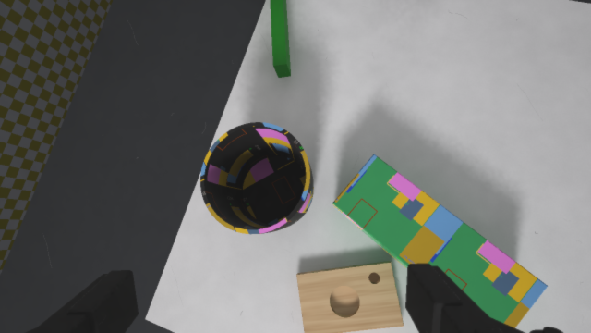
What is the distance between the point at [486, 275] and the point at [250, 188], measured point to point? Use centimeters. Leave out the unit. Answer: 19.3
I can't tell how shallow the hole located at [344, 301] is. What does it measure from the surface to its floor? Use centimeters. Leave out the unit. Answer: 0.7
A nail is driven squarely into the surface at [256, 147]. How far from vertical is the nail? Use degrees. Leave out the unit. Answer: 85
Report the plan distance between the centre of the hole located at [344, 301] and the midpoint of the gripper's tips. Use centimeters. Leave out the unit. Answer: 4.2
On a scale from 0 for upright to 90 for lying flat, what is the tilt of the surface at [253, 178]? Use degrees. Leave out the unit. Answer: 90
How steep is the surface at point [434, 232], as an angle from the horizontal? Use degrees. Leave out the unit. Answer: 0
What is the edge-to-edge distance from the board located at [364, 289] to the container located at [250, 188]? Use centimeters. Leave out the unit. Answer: 4.0
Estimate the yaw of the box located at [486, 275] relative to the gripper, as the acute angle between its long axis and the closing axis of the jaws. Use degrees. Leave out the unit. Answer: 43
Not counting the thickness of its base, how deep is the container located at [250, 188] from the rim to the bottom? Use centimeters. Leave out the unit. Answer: 7.0
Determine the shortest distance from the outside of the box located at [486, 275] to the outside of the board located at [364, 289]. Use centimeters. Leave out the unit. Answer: 0.4
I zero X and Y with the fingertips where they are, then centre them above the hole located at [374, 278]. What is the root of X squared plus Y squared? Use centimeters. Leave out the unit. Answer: 5.2
